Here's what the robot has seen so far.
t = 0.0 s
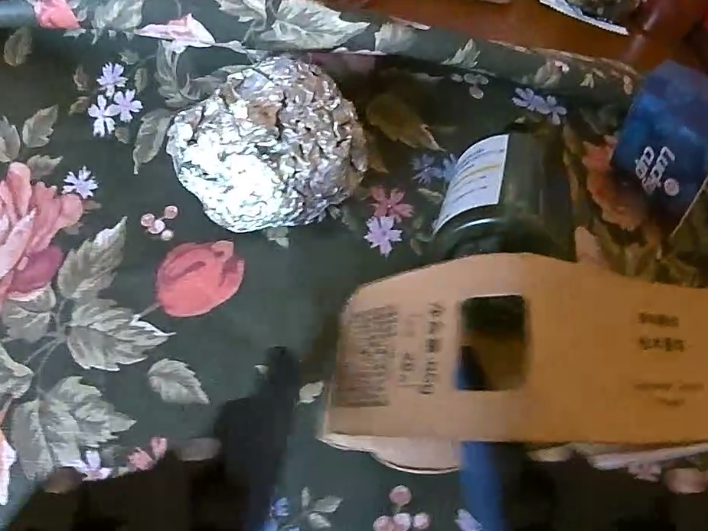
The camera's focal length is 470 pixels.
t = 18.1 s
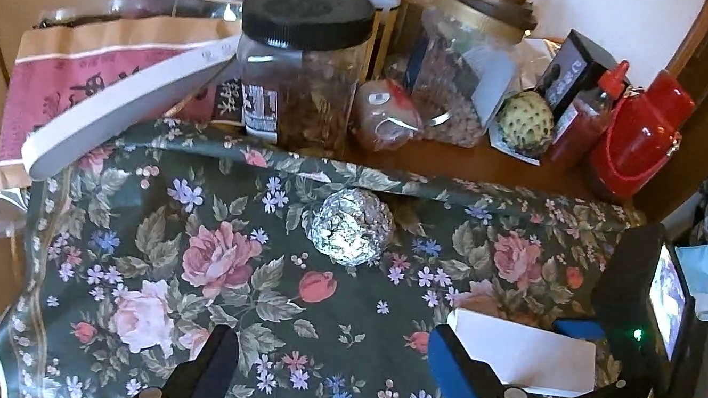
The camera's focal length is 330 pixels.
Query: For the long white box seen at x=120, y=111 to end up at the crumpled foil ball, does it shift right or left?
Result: right
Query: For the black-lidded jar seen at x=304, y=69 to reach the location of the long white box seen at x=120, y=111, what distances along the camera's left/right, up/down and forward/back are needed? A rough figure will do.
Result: left 14 centimeters, down 1 centimeter, forward 0 centimeters
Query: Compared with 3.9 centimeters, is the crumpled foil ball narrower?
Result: no
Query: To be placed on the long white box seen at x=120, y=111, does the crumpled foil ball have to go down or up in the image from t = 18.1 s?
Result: up
